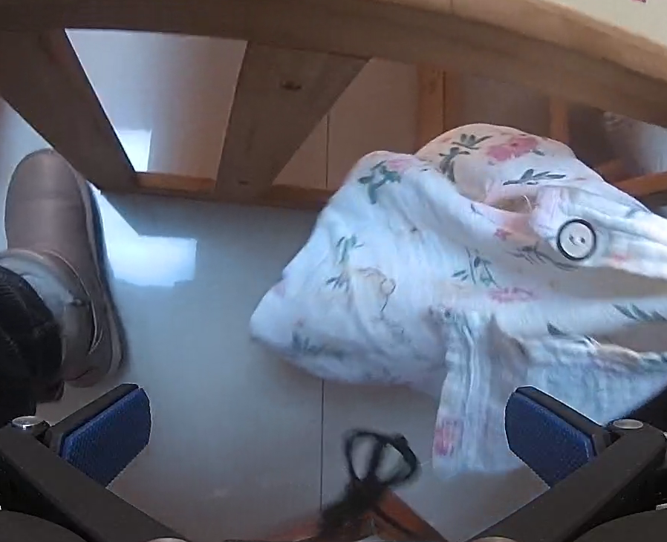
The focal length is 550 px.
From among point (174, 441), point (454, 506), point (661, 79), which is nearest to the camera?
point (661, 79)

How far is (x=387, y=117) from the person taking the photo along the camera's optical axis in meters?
0.620

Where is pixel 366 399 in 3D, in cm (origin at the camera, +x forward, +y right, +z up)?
(60.2, 3.6, -14.2)

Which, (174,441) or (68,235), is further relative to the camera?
(174,441)

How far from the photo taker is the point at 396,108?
2.046 feet

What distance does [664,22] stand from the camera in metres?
0.193

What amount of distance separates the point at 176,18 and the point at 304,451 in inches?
19.69

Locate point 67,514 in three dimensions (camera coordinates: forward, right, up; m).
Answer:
(0.066, -0.037, -0.034)

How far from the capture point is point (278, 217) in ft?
1.933

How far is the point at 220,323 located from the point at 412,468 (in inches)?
10.81

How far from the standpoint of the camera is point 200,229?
56.9cm

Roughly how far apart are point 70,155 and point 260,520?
0.422 m

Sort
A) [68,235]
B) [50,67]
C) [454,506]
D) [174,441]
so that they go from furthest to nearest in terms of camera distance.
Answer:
1. [454,506]
2. [174,441]
3. [68,235]
4. [50,67]

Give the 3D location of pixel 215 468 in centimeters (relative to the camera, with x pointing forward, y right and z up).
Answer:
(55.6, -12.5, -21.0)

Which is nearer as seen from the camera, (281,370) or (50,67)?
(50,67)

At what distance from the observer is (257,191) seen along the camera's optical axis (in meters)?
0.503

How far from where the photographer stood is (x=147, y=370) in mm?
547

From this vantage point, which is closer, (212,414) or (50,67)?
(50,67)

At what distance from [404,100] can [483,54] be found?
459 mm

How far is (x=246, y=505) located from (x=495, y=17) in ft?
1.780

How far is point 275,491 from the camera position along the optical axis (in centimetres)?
57.1

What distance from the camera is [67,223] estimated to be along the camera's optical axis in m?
0.459

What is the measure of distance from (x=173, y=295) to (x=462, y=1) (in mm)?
462
